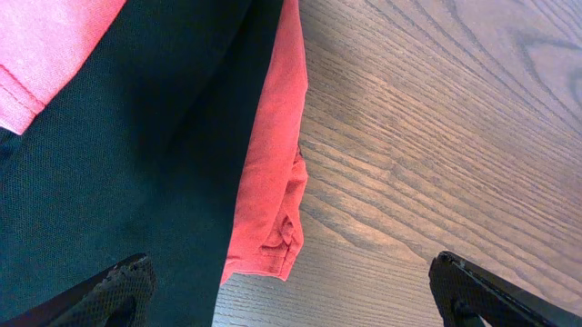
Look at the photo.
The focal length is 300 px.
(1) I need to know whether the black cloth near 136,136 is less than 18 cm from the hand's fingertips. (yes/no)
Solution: Yes.
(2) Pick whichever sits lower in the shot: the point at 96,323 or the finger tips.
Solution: The point at 96,323.
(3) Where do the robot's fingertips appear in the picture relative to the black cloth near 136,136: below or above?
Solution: Below.
